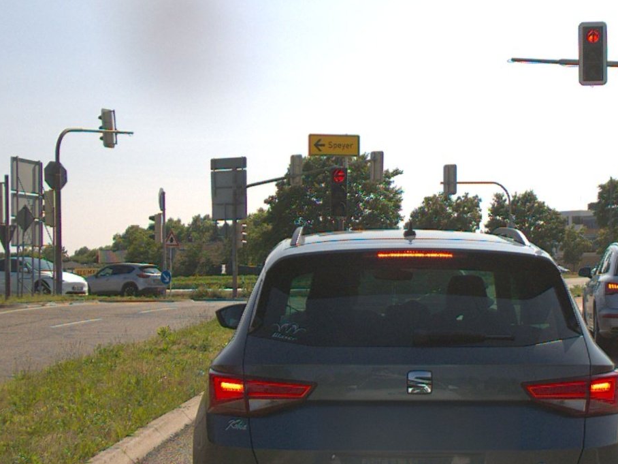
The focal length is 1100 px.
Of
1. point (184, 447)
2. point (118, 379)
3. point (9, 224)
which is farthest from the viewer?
point (9, 224)

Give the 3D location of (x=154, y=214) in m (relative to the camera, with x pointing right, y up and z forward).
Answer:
(-6.35, 0.66, 45.89)

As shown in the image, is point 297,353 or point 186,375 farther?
point 186,375

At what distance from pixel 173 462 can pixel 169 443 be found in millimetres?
768

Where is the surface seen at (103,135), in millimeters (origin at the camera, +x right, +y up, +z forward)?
(-7495, 3361, 40788)

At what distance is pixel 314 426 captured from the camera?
3993mm

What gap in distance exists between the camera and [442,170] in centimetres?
5126

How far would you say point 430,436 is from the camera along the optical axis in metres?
4.02

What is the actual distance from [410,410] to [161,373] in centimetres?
864

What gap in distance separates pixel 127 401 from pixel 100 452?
2106 millimetres

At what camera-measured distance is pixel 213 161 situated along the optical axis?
175 ft

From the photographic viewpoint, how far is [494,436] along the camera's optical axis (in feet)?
13.0

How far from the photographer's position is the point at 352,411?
13.0 feet

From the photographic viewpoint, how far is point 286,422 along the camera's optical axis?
13.2 feet

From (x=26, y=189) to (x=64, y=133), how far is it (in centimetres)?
299

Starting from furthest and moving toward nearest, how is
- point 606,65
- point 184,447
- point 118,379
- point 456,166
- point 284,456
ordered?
1. point 456,166
2. point 606,65
3. point 118,379
4. point 184,447
5. point 284,456

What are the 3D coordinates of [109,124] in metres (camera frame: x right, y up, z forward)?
(-7.30, 3.75, 40.92)

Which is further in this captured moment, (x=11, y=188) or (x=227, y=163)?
(x=227, y=163)

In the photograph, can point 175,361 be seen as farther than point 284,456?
Yes

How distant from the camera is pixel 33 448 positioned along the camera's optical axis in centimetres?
745

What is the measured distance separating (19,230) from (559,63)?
707 inches

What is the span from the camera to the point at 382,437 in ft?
13.0

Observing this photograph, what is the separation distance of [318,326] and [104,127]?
38.0m
